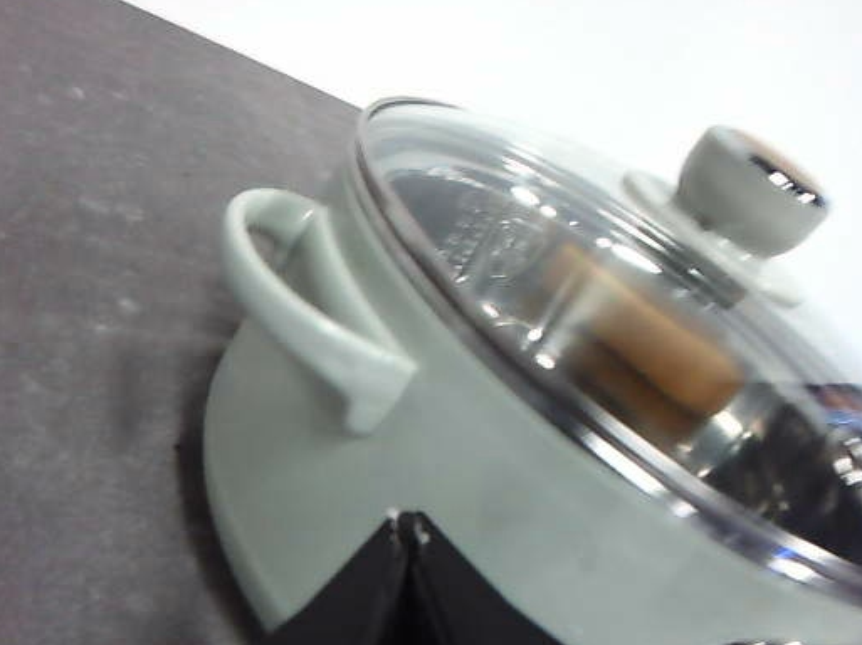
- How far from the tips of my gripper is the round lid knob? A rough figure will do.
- The separation between the fingertips and the round lid knob measures 16 centimetres.
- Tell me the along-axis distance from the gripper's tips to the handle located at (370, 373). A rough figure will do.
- The fingertips would draw level with the handle located at (370, 373) after a forward move of 5 centimetres.
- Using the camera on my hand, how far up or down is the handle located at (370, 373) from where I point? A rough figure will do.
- To line the gripper up with the handle located at (370, 373) in its own frame, it must move 1 centimetre up.
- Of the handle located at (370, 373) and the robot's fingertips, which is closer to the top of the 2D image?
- The handle located at (370, 373) is closer to the top edge than the robot's fingertips.
